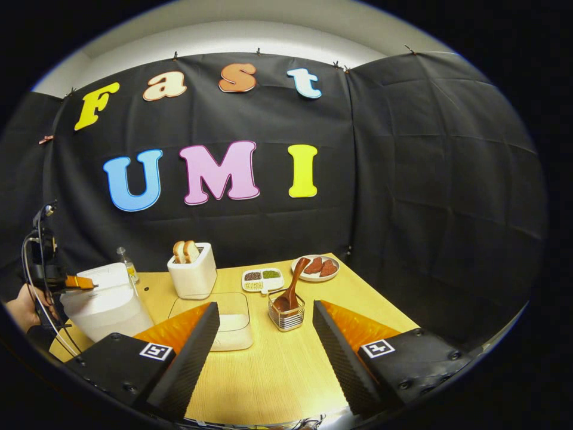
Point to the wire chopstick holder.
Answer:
[287,316]

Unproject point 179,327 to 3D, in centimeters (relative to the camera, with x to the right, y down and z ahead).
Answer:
(-6.4, 8.0, 8.4)

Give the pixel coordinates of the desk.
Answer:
(270, 377)

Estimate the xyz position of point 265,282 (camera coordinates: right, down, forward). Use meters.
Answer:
(-0.071, 0.283, 0.660)

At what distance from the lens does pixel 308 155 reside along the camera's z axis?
935mm

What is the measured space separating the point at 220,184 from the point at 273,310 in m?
0.629

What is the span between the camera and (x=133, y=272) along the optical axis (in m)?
0.562

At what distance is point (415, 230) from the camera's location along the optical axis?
0.792m

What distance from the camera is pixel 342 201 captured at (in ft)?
3.483

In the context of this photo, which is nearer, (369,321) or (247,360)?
(369,321)

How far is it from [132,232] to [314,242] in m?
0.956

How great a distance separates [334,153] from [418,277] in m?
0.881

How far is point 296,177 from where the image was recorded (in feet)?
3.056

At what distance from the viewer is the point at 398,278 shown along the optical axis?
0.859 meters

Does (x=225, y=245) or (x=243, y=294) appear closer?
(x=243, y=294)

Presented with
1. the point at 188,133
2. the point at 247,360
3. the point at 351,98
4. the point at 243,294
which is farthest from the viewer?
the point at 351,98

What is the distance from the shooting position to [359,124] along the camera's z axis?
0.990 meters

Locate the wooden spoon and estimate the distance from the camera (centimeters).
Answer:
(293,283), 48.6 centimeters

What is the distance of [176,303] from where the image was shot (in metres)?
0.500

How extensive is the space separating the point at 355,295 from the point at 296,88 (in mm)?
1153

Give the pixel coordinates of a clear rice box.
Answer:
(231,322)
